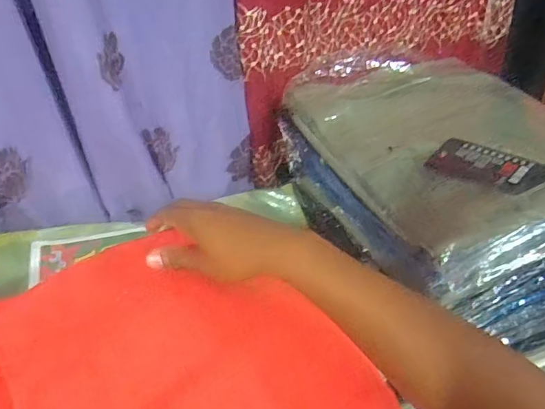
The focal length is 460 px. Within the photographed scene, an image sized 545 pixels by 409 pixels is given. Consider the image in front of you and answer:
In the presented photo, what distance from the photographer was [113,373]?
380 mm

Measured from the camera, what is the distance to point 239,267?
0.385m

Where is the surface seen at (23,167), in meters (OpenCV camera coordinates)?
(-0.289, -0.042, 0.530)

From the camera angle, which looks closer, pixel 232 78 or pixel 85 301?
pixel 85 301

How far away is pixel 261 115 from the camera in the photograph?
64.6 centimetres

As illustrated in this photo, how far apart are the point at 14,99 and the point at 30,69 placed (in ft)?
0.124

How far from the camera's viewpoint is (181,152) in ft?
1.991

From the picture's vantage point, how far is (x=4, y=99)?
0.490 metres

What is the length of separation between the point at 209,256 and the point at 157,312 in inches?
3.41

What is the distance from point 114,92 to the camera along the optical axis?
1.646 feet

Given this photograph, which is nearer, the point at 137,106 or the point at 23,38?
the point at 23,38

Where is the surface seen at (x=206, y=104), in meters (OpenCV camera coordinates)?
(-0.084, -0.126, 0.581)

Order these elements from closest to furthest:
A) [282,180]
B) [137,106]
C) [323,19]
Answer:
[137,106], [323,19], [282,180]

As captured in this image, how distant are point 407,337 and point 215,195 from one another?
0.408m

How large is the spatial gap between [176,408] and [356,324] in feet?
0.544

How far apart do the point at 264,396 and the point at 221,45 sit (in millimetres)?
395

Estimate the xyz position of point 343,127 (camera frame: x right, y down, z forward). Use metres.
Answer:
(0.089, -0.096, 0.578)

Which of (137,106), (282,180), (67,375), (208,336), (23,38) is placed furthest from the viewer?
(282,180)

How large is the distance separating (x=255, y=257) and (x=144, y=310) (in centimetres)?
13.3

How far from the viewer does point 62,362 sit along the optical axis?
0.376m

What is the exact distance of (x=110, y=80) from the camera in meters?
0.493

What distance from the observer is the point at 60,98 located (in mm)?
517

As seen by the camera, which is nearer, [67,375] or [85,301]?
[67,375]
